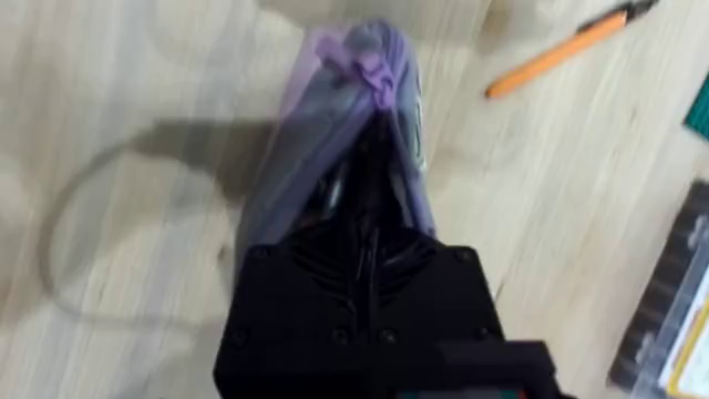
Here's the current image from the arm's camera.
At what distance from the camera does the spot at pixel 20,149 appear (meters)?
0.232 m
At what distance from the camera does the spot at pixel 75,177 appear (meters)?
0.241 m
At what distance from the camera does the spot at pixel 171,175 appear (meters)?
0.253 m
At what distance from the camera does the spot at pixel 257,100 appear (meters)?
0.255 m
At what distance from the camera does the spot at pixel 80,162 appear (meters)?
0.240 m
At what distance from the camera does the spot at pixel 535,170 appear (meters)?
0.309 m
